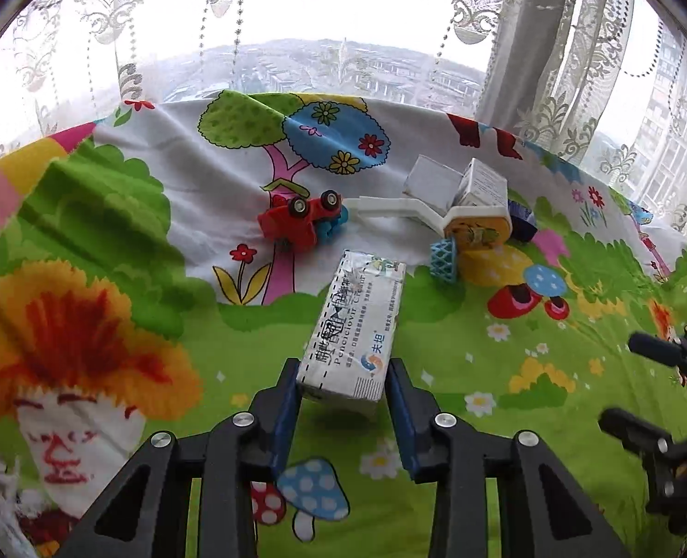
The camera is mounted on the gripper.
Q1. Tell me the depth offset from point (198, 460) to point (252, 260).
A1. 0.118m

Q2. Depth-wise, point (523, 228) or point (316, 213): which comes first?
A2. point (316, 213)

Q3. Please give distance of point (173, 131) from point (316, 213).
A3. 0.134m

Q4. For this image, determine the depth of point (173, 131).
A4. 0.170m

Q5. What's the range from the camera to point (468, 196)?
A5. 0.197m

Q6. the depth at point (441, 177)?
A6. 0.205m

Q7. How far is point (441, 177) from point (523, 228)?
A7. 0.104m

